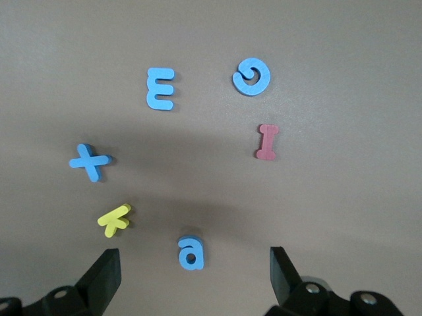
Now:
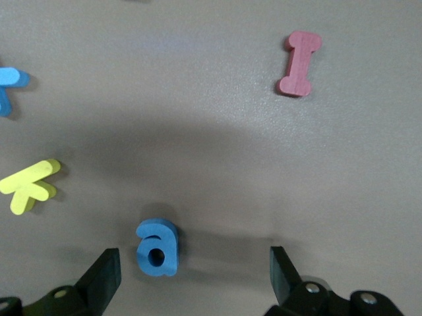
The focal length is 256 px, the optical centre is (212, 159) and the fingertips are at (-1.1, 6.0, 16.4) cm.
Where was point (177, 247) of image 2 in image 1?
[203, 252]
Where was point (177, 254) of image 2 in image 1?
[203, 256]
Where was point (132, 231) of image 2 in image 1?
[175, 243]
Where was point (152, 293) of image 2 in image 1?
[189, 281]
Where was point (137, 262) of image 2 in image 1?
[179, 262]
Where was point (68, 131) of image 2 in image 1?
[134, 187]
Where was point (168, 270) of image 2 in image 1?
[198, 266]
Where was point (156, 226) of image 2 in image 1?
[189, 240]
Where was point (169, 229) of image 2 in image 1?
[197, 241]
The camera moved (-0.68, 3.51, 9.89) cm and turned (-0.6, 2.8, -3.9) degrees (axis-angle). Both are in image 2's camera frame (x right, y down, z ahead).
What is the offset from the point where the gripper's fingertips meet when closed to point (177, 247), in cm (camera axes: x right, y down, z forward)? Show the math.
Same point in image 1: (203, 252)
Lens distortion: small
Without the rotation = (203, 252) rotated by (0.6, -2.8, 3.9) degrees = (184, 248)
Disparity in x = 184 - 177 = 7 px, too small to triangulate
Depth: about 15.0 cm
Right of the camera = (x - centre x) * depth / focal length = (177 - 212) * 15.0 / 256 = -2.1 cm
Down from the camera = (y - centre y) * depth / focal length = (247 - 159) * 15.0 / 256 = 5.2 cm
Offset = (right, down, depth) - fingertips = (-2.1, 5.2, 15.0) - (-1.1, 6.0, 16.4) = (-1.0, -0.8, -1.4) cm
Between the fingers? yes
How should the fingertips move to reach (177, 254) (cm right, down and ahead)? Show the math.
Same point in image 1: (203, 256)
Lens distortion: small
Without the rotation = (203, 256) rotated by (0.6, -2.8, 3.9) degrees = (184, 252)
Disparity in x = 184 - 177 = 7 px, too small to triangulate
Depth: about 14.8 cm
Right of the camera = (x - centre x) * depth / focal length = (177 - 212) * 14.8 / 256 = -2.0 cm
Down from the camera = (y - centre y) * depth / focal length = (254 - 159) * 14.8 / 256 = 5.5 cm
Offset = (right, down, depth) - fingertips = (-2.0, 5.5, 14.8) - (-1.1, 6.0, 16.4) = (-0.9, -0.5, -1.6) cm
Between the fingers? yes
